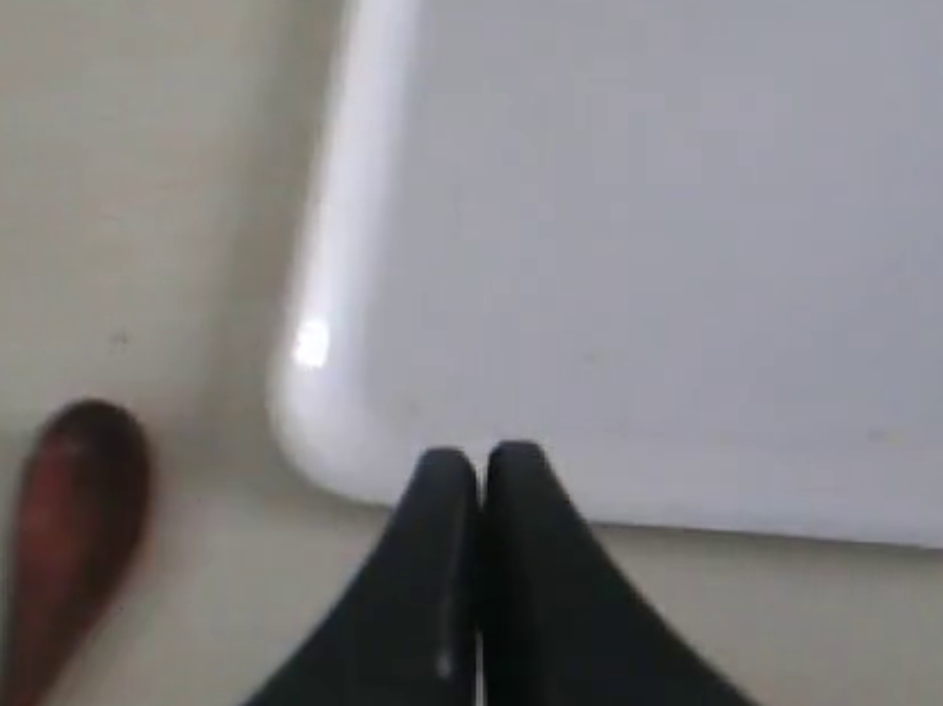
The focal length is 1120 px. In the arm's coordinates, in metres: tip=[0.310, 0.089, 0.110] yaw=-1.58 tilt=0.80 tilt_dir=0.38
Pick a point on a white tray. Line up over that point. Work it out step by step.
White tray: at (759, 178)
Going straight down, the gripper lands at: (683, 593)
Gap right in the image: about 0.022 m
Gap up in the image: about 0.090 m
Image right, in the arm's axes = (cos(yaw), sin(yaw)) = (cos(-1.58), sin(-1.58)) = (-0.009, -1.000)
Image up, in the arm's axes = (-sin(yaw), cos(yaw)) = (1.000, -0.009)
Move = gap right * image right + gap up * image up = 0.022 * (-0.009, -1.000) + 0.090 * (1.000, -0.009) = (0.090, -0.023) m
Target = tip + move = (0.310, 0.089) + (0.090, -0.023) = (0.400, 0.066) m
Length of the move = sqrt(0.090^2 + (-0.023)^2) = 0.093 m
Lined up before the move (within 0.02 m)? 0.093 >= 0.02, so no
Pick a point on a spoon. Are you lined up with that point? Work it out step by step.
Spoon: at (80, 524)
Going straight down, the gripper lands at: (683, 593)
Gap right in the image: about -0.140 m
Gap up in the image: about 0.017 m
Image right, in the arm's axes = (cos(yaw), sin(yaw)) = (cos(-1.58), sin(-1.58)) = (-0.009, -1.000)
Image up, in the arm's axes = (-sin(yaw), cos(yaw)) = (1.000, -0.009)
Move = gap right * image right + gap up * image up = -0.140 * (-0.009, -1.000) + 0.017 * (1.000, -0.009) = (0.018, 0.140) m
Target = tip + move = (0.310, 0.089) + (0.018, 0.140) = (0.328, 0.229) m
Length of the move = sqrt(0.018^2 + 0.140^2) = 0.141 m
Lined up (within 0.02 m)? 0.141 >= 0.02, so no
